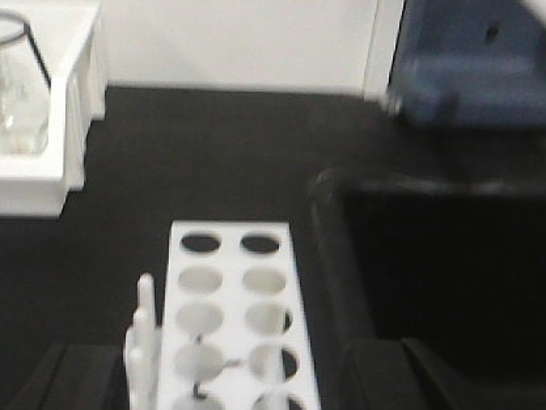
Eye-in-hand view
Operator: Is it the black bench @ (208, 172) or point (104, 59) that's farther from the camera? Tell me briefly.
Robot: Of the black bench @ (208, 172) and point (104, 59), the one with the larger depth is point (104, 59).
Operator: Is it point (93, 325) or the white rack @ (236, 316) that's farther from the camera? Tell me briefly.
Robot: Of point (93, 325) and the white rack @ (236, 316), the one with the larger depth is point (93, 325).
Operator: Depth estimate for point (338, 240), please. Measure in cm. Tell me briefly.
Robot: The z-distance from the camera to point (338, 240) is 53 centimetres.
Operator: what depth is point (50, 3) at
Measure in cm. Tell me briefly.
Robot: Seen from the camera, point (50, 3) lies at a depth of 65 centimetres.
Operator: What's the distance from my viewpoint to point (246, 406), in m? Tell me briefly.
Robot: From where the picture was taken, point (246, 406) is about 0.28 metres away.
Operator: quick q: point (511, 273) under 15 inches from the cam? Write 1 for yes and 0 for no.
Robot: 0
